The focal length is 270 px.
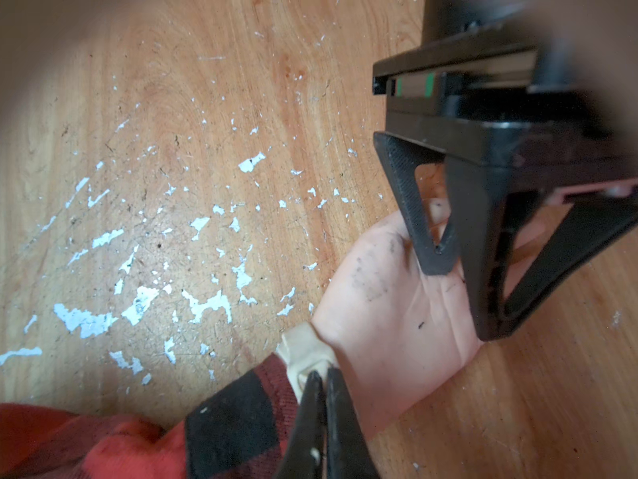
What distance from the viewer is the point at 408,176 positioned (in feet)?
0.423

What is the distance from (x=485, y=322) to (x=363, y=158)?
0.134m

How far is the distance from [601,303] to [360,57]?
246 mm

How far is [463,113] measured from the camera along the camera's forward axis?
0.239ft

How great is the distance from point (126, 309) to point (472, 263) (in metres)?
0.194

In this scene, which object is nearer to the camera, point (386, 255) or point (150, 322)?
point (386, 255)

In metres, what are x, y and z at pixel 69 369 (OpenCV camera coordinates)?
(-0.147, 0.072, 0.164)

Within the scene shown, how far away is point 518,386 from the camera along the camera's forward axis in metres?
0.167

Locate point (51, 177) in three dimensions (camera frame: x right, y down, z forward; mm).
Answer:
(-187, -41, 191)

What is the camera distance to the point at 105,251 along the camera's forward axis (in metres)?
0.180

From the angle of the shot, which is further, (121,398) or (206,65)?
(206,65)

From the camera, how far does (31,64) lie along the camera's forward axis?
8.33 inches

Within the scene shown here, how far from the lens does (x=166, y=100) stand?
0.207 metres

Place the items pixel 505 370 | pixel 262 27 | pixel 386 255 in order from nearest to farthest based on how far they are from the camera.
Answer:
pixel 386 255 < pixel 505 370 < pixel 262 27

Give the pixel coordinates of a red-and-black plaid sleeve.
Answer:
(233, 423)

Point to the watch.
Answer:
(303,348)

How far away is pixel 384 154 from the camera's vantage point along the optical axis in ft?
0.426

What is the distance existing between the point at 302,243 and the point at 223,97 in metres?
0.126

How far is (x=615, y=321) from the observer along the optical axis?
17.8 centimetres
